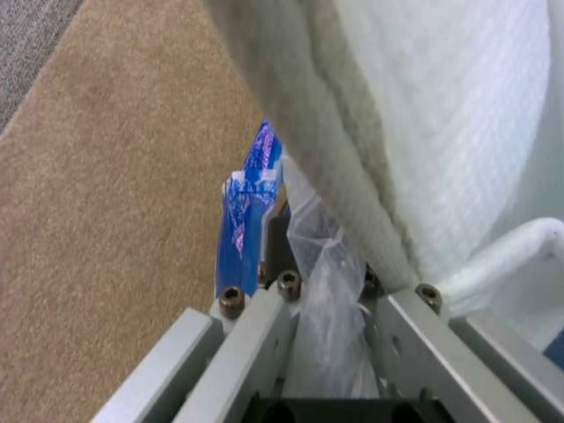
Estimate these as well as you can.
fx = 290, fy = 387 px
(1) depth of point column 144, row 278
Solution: 33.5 cm
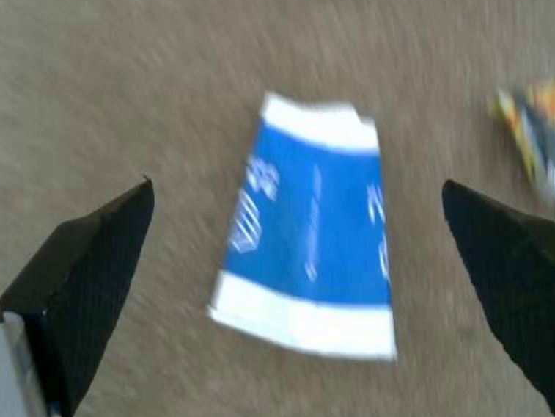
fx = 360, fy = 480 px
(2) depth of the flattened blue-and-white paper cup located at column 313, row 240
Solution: 23.2 cm
